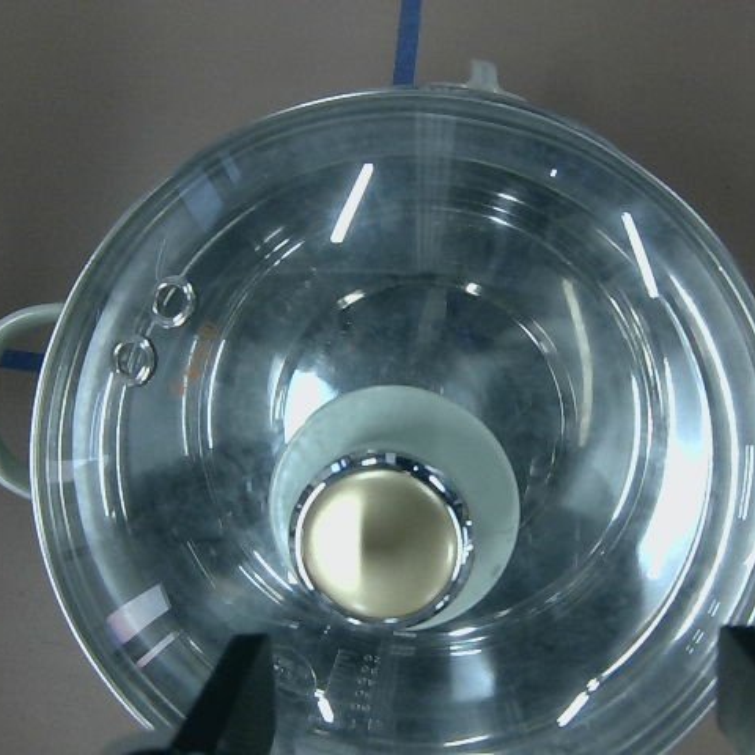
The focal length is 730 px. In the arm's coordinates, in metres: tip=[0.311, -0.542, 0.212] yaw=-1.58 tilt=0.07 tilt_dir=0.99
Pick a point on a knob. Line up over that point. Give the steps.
Knob: at (383, 548)
Where the gripper would land: (488, 598)
Offset right in the image ≈ -0.025 m
Offset up in the image ≈ 0.020 m
Image right, in the arm's axes = (cos(yaw), sin(yaw)) = (cos(-1.58), sin(-1.58)) = (-0.009, -1.000)
Image up, in the arm's axes = (-sin(yaw), cos(yaw)) = (1.000, -0.009)
Move = offset right × image right + offset up × image up = -0.025 × (-0.009, -1.000) + 0.020 × (1.000, -0.009) = (0.020, 0.025) m
New position = tip + move = (0.311, -0.542) + (0.020, 0.025) = (0.331, -0.517) m
Length of the move = √(0.020² + 0.025²) = 0.032 m
Already lined up (within 0.02 m)? 0.032 ≥ 0.02, so no
